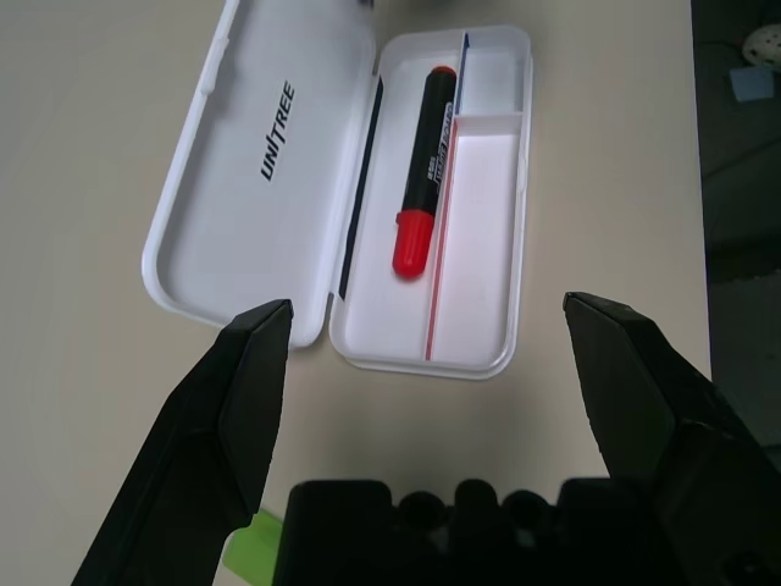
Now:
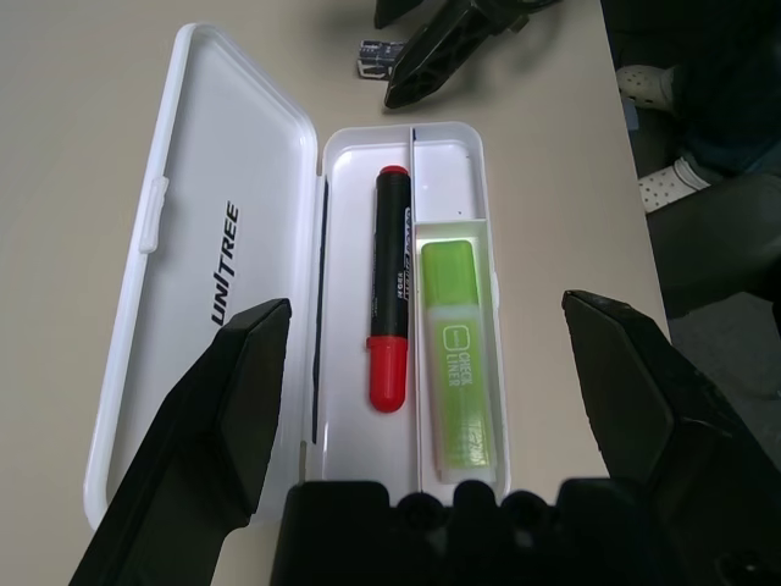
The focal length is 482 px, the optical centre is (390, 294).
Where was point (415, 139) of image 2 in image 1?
[468, 46]
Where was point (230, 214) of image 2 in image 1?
[286, 92]
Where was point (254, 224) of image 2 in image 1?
[308, 104]
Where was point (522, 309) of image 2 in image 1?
[551, 201]
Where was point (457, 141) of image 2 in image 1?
[508, 48]
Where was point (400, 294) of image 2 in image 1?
[431, 176]
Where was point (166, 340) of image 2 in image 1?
[219, 175]
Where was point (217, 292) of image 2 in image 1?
[268, 152]
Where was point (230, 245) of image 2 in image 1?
[283, 117]
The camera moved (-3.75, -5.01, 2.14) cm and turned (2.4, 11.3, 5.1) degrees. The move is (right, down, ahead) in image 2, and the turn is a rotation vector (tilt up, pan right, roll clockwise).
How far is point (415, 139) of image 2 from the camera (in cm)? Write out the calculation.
Match in image 1: (468, 46)
Lens distortion: small
With the camera's turn undone = (468, 46) rotated by (-2.4, -11.3, -5.1) degrees = (351, 71)
Parallax in y = 71 − 139 = -68 px
Pixels from centre = 71 − 294 = -223 px
Depth = (focal length × move down − pixels from centre × move ahead) ÷ parallax = (482 × (-5.01) − (-223) × 2.14) ÷ (-68) = (-2414.82 − (-477.22)) ÷ (-68) = -1937.6 ÷ (-68) = 28.5 cm
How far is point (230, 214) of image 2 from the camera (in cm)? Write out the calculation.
Match in image 1: (286, 92)
Lens distortion: small
With the camera's turn undone = (286, 92) rotated by (-2.4, -11.3, -5.1) degrees = (165, 117)
Parallax in y = 117 − 214 = -97 px
Pixels from centre = 117 − 294 = -177 px
Depth = (focal length × move down − pixels from centre × move ahead) ÷ parallax = (482 × (-5.01) − (-177) × 2.14) ÷ (-97) = (-2414.82 − (-378.78)) ÷ (-97) = -2036.04 ÷ (-97) = 21.0 cm
